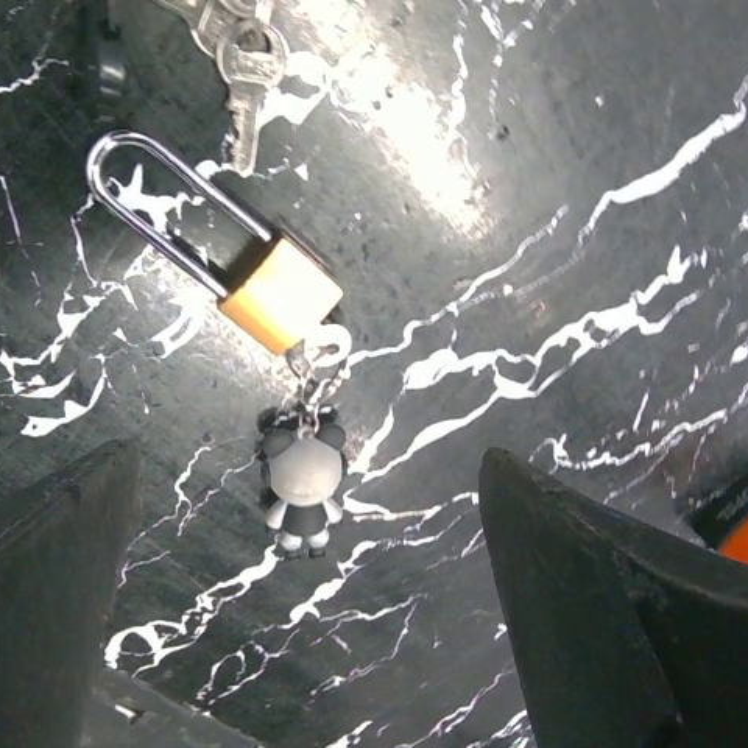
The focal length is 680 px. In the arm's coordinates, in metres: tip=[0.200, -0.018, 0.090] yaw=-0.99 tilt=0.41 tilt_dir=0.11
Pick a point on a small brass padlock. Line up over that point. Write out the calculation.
Small brass padlock: pixel (282, 295)
Spot straight below the gripper: (265, 333)
Error right in the picture ≈ 0.005 m
Error up in the picture ≈ 0.012 m
Picture right, in the arm's axes = (cos(yaw), sin(yaw)) = (cos(-0.99), sin(-0.99)) = (0.549, -0.836)
Picture up, in the arm's axes = (-sin(yaw), cos(yaw)) = (0.836, 0.549)
Move = error right * picture right + error up * picture up = 0.005 * (0.549, -0.836) + 0.012 * (0.836, 0.549) = (0.013, 0.002) m
New position = tip + move = (0.200, -0.018) + (0.013, 0.002) = (0.213, -0.016) m
Length of the move = sqrt(0.013^2 + 0.002^2) = 0.013 m
Lined up before moving (within 0.02 m)? 0.013 < 0.02, so yes
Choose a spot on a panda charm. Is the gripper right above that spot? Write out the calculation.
Panda charm: pixel (303, 474)
Spot straight below the gripper: (265, 333)
Error right in the picture ≈ 0.011 m
Error up in the picture ≈ -0.054 m
Picture right, in the arm's axes = (cos(yaw), sin(yaw)) = (cos(-0.99), sin(-0.99)) = (0.549, -0.836)
Picture up, in the arm's axes = (-sin(yaw), cos(yaw)) = (0.836, 0.549)
Move = error right * picture right + error up * picture up = 0.011 * (0.549, -0.836) + (-0.054) * (0.836, 0.549) = (-0.039, -0.039) m
New position = tip + move = (0.200, -0.018) + (-0.039, -0.039) = (0.161, -0.057) m
Length of the move = sqrt((-0.039)^2 + (-0.039)^2) = 0.055 m
Lined up (within 0.02 m)? 0.055 >= 0.02, so no
